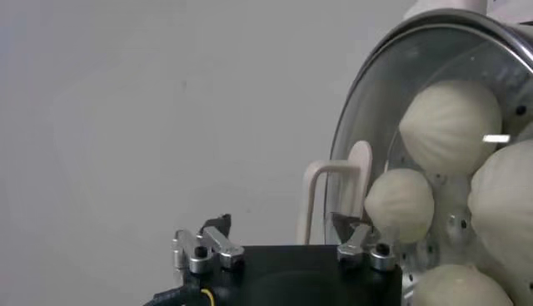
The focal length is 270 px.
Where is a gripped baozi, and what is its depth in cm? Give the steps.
Pixel: (452, 115)
Endpoints: (450, 81), (450, 174)
Span in the image = 174 - 81 = 93 px
Real span ~ 7.3 cm
Distance from the camera = focal length * real span / span in the image = 270 * 7.3 / 93 = 21.2 cm
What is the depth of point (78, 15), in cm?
49.4
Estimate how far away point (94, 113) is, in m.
0.50
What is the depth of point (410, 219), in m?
0.26
